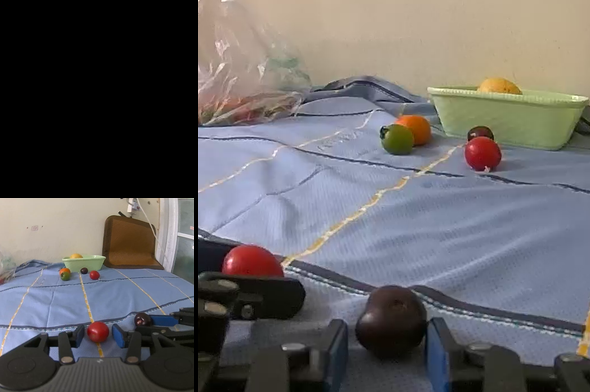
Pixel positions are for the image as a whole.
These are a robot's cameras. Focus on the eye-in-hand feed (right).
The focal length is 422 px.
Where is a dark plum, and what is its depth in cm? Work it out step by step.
Position in the image: (391, 328)
Opposite edges: (376, 357), (409, 289)
Size in the image = √((409 − 376)² + (357 − 289)²) = 76 px
Physical size ≈ 2.6 cm
Distance = focal length × physical size / size in the image = 422 × 2.6 / 76 = 14.4 cm
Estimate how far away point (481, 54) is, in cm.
53.3
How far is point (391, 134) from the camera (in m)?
0.376
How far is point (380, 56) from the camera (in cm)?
59.8
